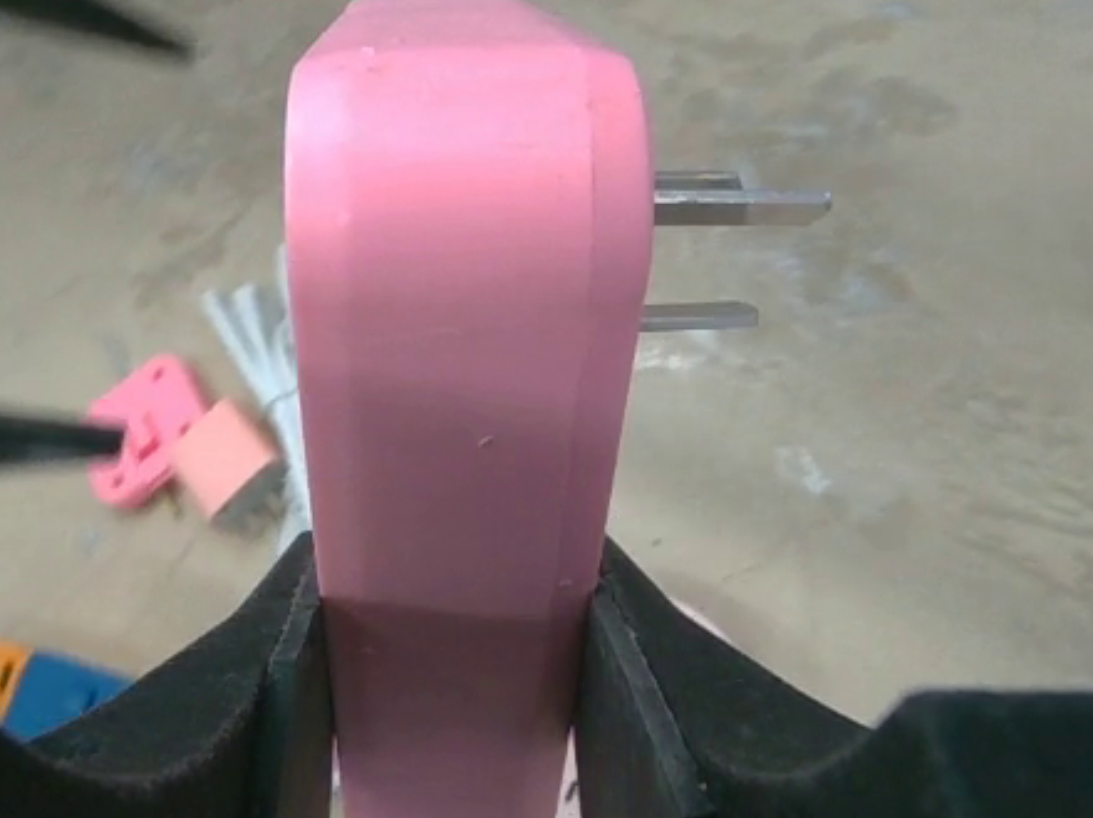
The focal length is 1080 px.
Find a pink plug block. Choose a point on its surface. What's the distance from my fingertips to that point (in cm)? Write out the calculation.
Where the fingertips would meet: pixel (462, 525), depth: about 14.8 cm
Pink plug block: pixel (464, 221), depth: about 8.3 cm
Ahead = object depth - fingertip depth = 8.3 - 14.8 = -6.5 cm
Right of the fingertips: about 0.1 cm
Down from the fingertips: about -3.5 cm
Distance = sqrt(ahead^2 + right^2 + down^2) = sqrt((-6.5)^2 + 0.1^2 + (-3.5)^2) = 7.4 cm
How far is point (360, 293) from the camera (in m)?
0.086
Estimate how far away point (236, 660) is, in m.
0.086
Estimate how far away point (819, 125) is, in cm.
46.3
